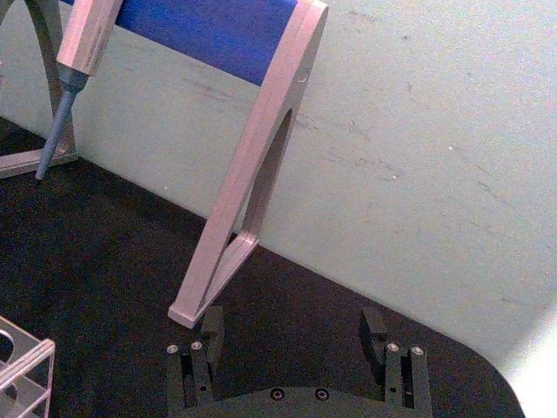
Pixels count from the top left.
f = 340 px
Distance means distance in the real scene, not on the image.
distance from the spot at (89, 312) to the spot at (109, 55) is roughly 31.9 centimeters
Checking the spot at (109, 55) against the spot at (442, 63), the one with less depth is the spot at (442, 63).
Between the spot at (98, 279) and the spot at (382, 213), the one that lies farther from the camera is the spot at (382, 213).
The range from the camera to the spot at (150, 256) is 35.7 centimeters.
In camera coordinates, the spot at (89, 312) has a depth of 27.6 centimeters.
